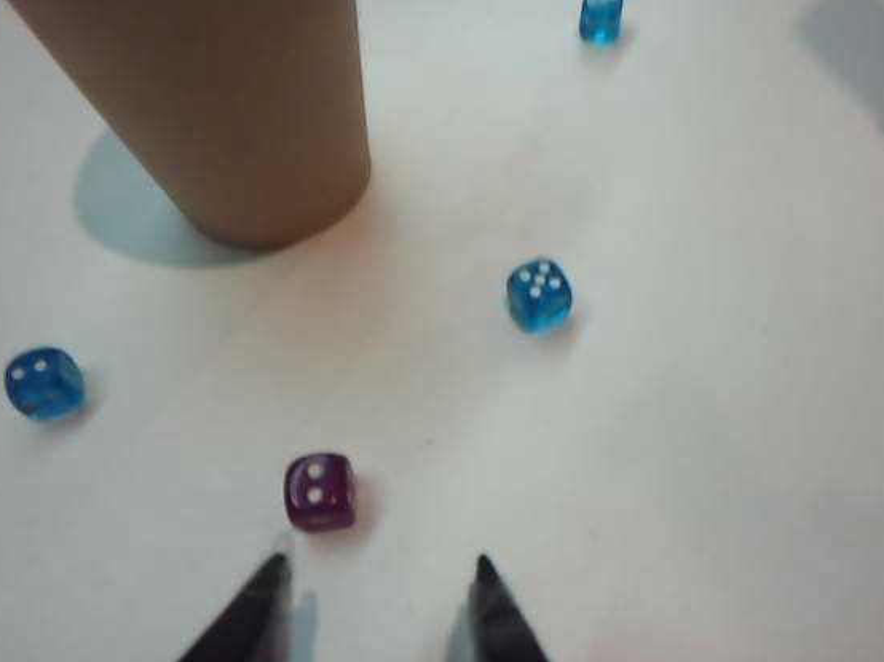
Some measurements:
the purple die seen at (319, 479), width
1.3 cm
